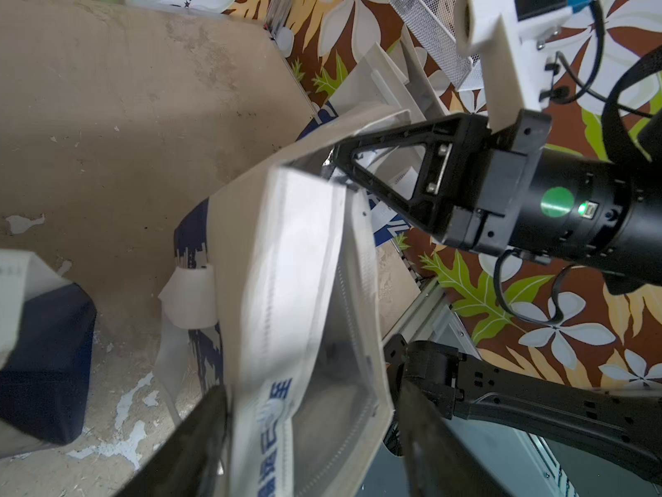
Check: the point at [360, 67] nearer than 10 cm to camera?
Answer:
No.
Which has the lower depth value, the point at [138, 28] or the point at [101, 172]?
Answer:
The point at [101, 172] is nearer.
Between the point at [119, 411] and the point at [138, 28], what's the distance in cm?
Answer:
Somewhere around 55.4 cm.
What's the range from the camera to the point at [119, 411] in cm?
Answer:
The camera is 27.9 cm from the point at [119, 411].
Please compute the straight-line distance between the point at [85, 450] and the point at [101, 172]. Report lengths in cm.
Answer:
That's roughly 29.5 cm.
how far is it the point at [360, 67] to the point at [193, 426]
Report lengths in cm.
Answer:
Looks like 36.3 cm.
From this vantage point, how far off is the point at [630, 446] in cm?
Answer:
It's about 28.8 cm away.
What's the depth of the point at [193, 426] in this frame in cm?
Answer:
Estimated at 7.3 cm.
